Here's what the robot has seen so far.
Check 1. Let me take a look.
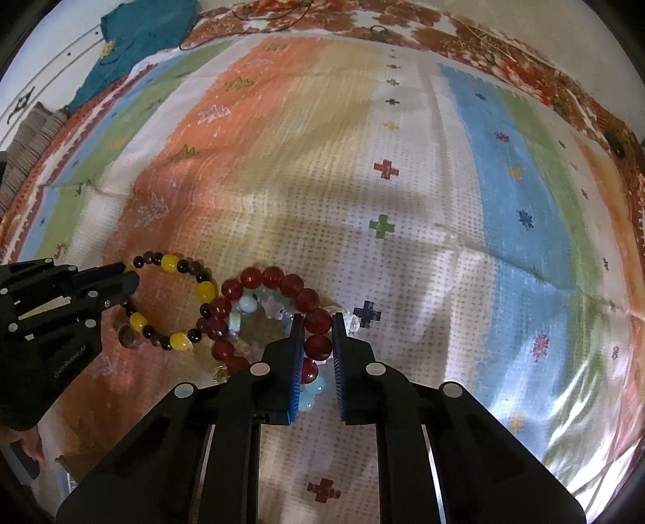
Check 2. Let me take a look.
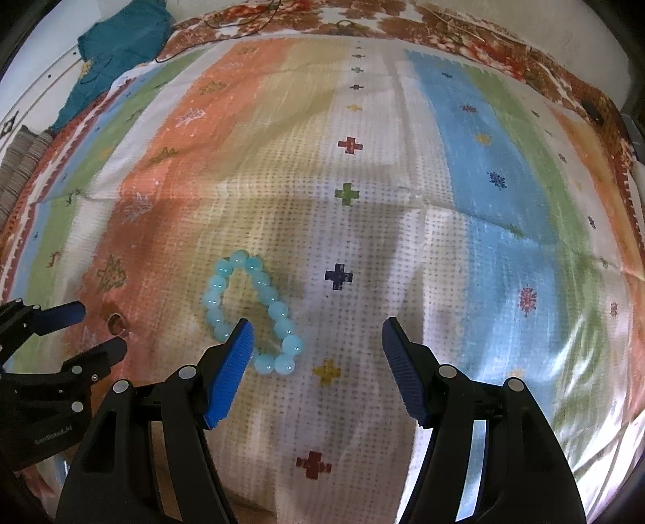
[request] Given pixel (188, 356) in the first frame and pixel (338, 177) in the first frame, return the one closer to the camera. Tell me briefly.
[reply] Pixel (188, 356) in the first frame is nearer the lens.
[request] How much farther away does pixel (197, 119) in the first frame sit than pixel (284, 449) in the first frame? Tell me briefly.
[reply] It's 4.1 inches deeper.
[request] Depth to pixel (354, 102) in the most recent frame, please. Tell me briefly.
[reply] Looks like 8.4 inches.
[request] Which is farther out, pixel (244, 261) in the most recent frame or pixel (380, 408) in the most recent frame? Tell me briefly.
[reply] Pixel (244, 261) in the most recent frame is the more distant one.
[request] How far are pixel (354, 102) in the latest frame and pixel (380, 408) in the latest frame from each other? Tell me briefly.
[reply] Approximately 10.4 inches.
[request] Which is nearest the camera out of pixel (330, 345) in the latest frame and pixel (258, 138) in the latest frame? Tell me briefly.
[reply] Pretty sure it's pixel (330, 345) in the latest frame.
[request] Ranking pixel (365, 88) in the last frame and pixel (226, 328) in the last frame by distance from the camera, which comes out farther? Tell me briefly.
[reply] Pixel (365, 88) in the last frame, by depth.
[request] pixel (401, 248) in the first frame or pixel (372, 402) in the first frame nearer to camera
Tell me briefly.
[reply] Pixel (372, 402) in the first frame is closer.
